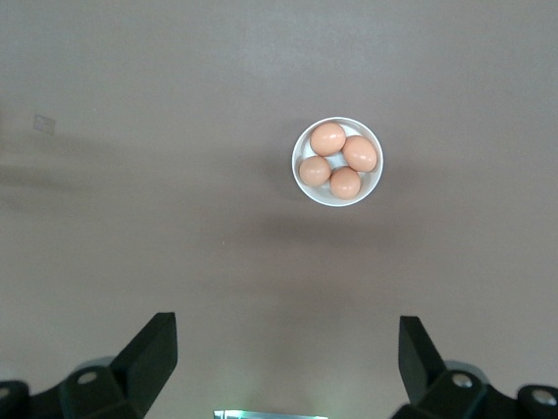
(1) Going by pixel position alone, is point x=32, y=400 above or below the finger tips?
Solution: below
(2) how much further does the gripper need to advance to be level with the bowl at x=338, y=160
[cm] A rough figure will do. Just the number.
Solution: 37
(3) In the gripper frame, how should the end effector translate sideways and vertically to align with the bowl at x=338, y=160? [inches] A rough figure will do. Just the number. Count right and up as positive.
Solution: +2, +2
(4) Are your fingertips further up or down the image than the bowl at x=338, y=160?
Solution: down
